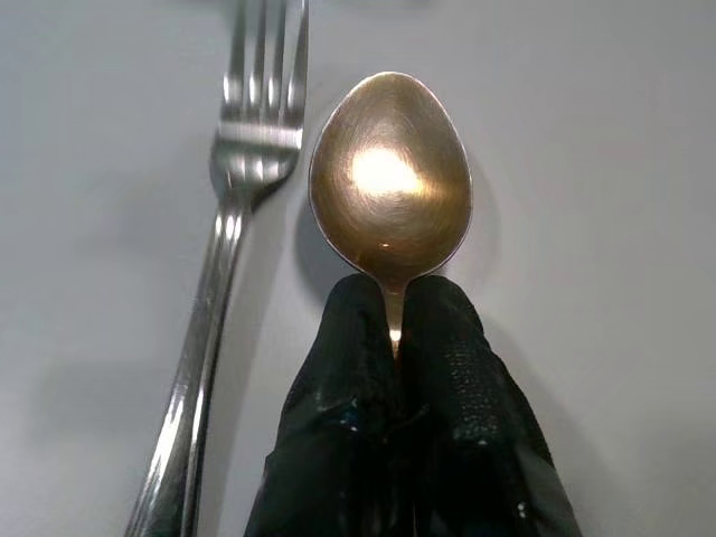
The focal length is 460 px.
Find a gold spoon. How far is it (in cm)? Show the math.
Position in the image: (389, 179)
Edges: (331, 244), (467, 160)
Apparent size = √((467 - 331)² + (244 - 160)²) = 160 px
Real size ≈ 4.2 cm
Depth = focal length · real size / apparent size = 460 · 4.2 / 160 = 12.1 cm
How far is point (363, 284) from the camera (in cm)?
8.8
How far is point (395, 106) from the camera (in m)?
0.115
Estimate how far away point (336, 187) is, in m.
0.111
